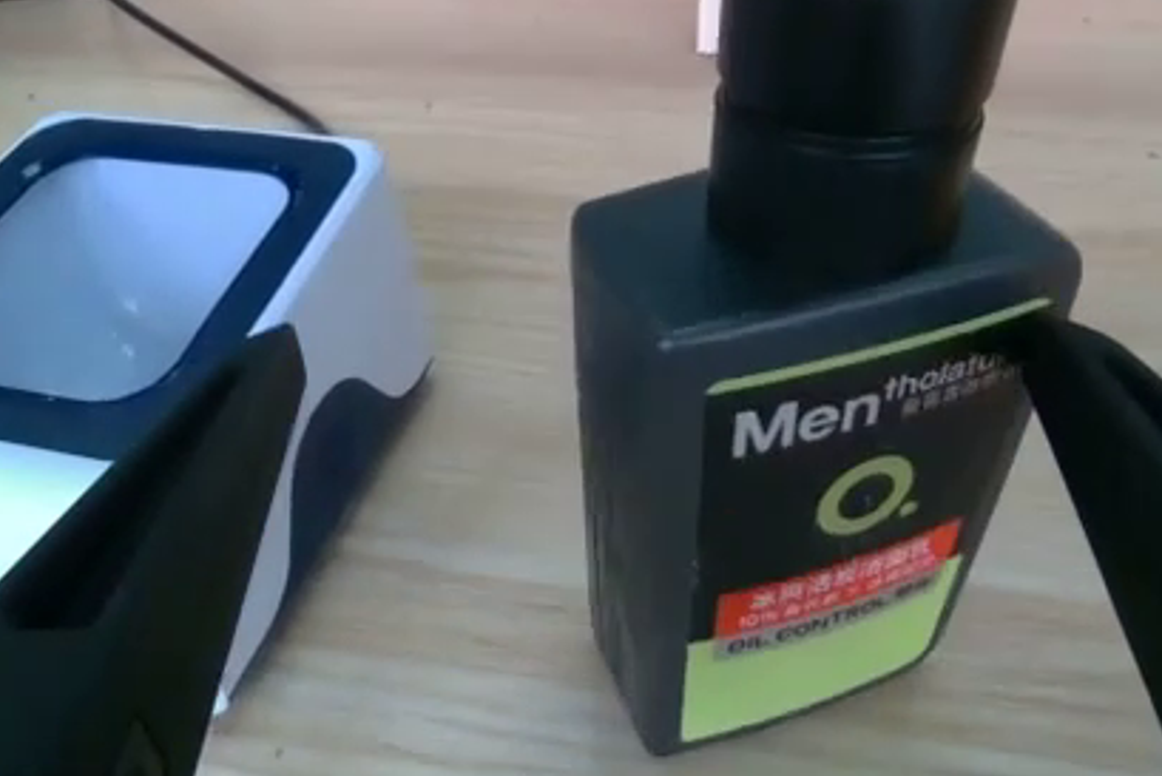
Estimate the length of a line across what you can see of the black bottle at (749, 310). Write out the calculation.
Actual size ~ 5.4 cm
Endpoints: (576, 287), (1001, 344)
Apparent size = sqrt((1001 - 576)**2 + (344 - 287)**2) = 429 px
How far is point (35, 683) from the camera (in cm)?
7.0
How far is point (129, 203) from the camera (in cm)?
21.2
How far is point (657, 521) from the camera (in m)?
0.124
